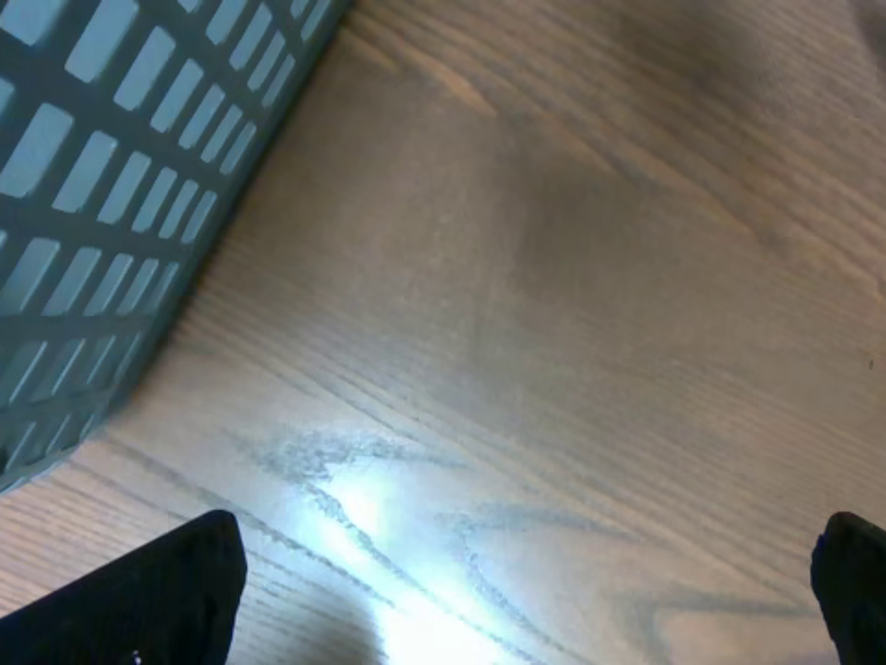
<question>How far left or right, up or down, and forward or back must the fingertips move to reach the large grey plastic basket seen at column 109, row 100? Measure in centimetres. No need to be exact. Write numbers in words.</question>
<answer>Left twelve centimetres, then up six centimetres, then forward twelve centimetres.</answer>
